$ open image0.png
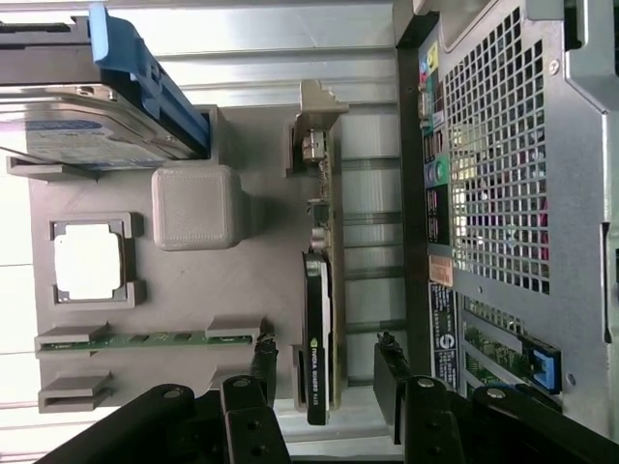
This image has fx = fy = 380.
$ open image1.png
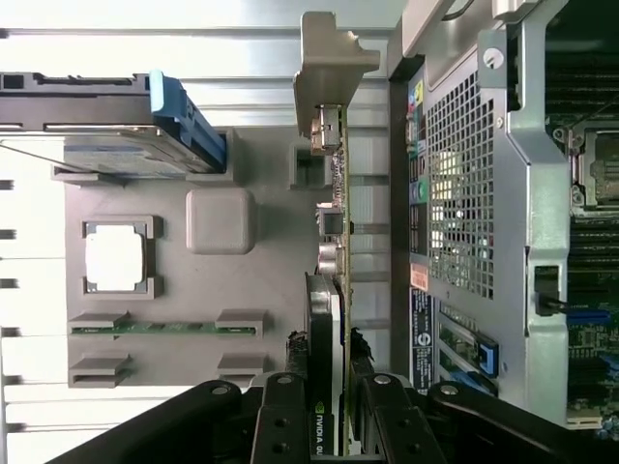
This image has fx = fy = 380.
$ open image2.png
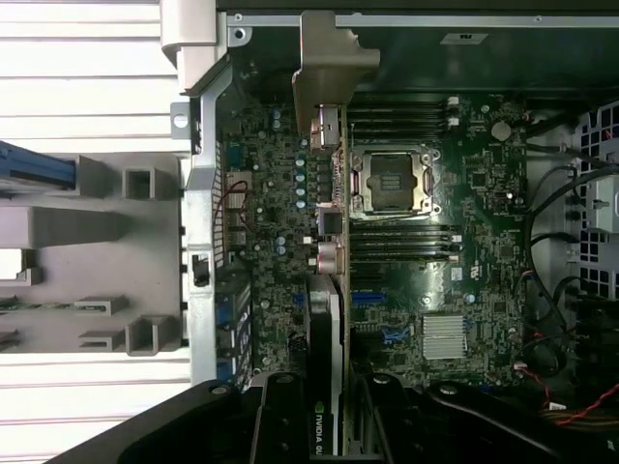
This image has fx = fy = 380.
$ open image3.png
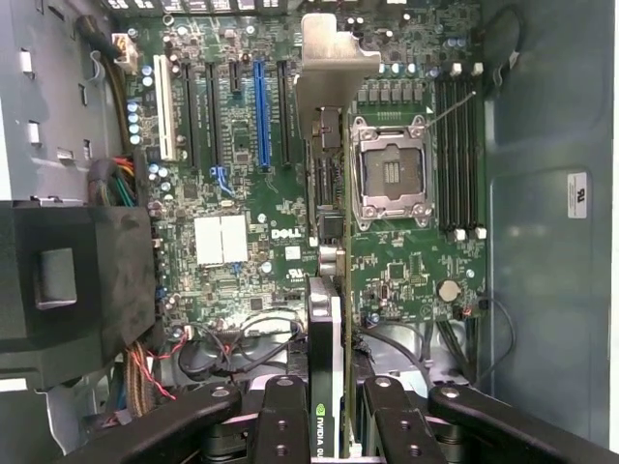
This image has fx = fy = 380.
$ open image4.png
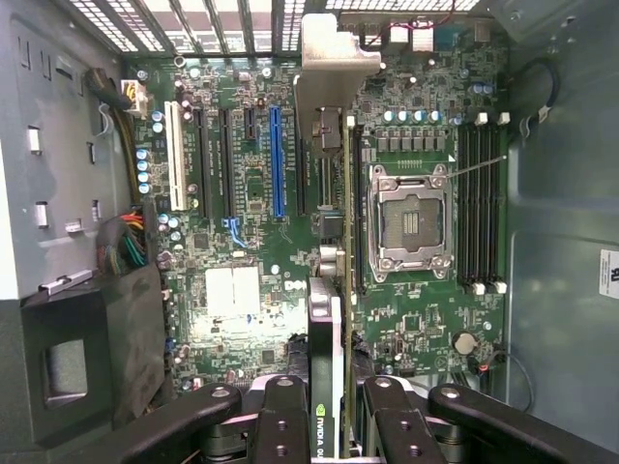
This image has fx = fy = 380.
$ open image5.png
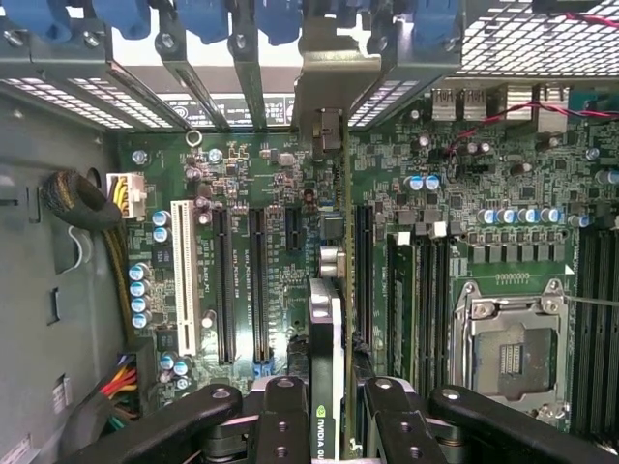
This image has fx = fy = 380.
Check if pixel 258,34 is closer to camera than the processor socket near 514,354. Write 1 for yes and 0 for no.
1
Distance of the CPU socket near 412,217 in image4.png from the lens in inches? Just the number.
13.2
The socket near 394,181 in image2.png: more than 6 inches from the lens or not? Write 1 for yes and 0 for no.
1
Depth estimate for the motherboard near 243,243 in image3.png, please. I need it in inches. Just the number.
13.3
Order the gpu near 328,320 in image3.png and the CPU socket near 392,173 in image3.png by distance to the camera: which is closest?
gpu
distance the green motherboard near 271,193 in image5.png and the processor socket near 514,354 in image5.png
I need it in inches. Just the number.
7.2
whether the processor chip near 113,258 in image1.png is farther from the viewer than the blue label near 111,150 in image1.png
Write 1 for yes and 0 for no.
1
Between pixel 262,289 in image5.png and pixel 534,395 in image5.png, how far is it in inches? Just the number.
7.3
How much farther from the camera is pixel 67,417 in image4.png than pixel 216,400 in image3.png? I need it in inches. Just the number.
3.9
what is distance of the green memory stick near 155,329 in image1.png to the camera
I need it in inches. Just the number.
11.3
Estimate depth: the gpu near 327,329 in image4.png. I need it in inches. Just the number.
5.2
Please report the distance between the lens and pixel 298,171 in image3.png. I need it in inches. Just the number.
13.5
